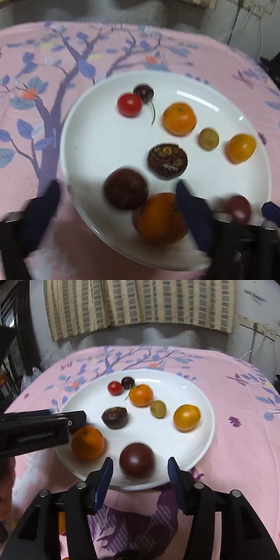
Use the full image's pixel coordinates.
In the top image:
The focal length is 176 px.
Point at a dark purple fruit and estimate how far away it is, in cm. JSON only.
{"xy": [126, 189], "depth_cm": 13.0}
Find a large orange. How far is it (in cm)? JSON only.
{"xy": [161, 219], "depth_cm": 11.8}
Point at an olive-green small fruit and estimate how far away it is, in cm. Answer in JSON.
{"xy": [208, 139], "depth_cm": 19.1}
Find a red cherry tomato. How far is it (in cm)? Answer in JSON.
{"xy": [130, 104], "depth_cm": 20.7}
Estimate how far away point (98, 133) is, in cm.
20.0
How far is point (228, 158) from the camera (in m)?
0.201
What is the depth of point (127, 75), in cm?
23.6
